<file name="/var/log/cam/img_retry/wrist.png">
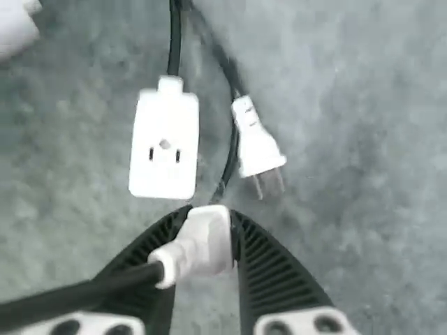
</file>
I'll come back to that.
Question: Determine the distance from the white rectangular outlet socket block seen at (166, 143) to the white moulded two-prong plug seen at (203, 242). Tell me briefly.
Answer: 2.4 inches

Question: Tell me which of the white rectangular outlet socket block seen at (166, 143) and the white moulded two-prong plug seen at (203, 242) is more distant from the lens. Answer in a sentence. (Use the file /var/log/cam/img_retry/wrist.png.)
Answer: My answer is the white rectangular outlet socket block.

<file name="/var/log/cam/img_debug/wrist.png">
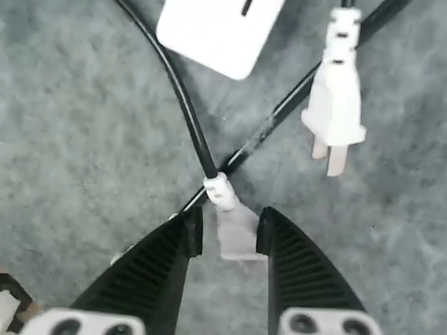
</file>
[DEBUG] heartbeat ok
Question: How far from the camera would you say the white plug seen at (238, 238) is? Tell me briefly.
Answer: Roughly 5.4 inches from the viewpoint.

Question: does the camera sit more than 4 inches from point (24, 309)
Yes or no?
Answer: yes

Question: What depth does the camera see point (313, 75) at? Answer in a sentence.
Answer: It's 4.7 inches away.

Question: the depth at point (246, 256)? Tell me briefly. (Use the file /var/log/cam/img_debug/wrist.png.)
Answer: 5.7 inches, roughly.

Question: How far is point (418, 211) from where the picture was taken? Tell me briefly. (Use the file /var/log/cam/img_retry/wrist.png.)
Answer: Roughly 7.3 inches.

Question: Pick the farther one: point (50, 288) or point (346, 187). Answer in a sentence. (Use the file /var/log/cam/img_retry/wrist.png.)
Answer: My answer is point (346, 187).

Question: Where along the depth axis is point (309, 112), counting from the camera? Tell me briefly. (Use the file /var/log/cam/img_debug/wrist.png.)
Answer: 4.6 inches, roughly.

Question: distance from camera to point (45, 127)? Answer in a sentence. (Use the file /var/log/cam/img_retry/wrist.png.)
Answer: Its depth is about 6.0 inches.

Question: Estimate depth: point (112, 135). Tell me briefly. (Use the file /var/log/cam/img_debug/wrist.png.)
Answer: 5.0 inches or so.

